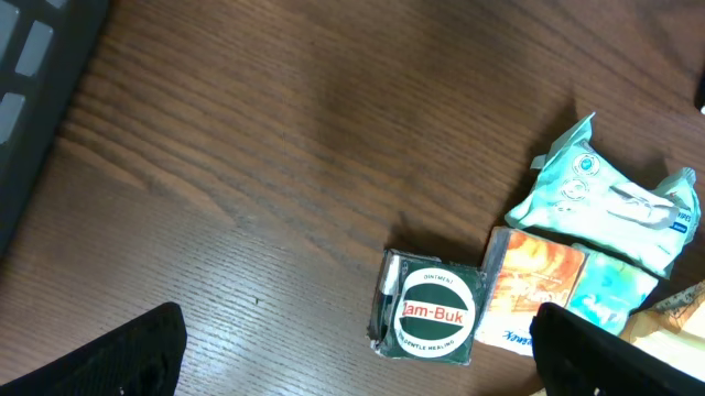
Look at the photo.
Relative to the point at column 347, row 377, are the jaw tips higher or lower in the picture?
higher
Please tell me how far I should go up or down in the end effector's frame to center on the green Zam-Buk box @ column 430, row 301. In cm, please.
7.8 cm down
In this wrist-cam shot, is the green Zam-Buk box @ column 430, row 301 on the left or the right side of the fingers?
right
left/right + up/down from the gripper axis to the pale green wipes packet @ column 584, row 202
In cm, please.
13.7 cm to the right, 2.3 cm down
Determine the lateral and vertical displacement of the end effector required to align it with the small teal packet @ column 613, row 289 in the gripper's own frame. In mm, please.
160 mm to the right, 75 mm down
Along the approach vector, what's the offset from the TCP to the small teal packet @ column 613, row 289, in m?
about 0.101 m
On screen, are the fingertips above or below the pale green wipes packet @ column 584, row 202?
below
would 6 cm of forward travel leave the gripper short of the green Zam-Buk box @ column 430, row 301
yes
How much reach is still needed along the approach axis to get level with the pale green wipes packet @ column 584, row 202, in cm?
about 11.9 cm
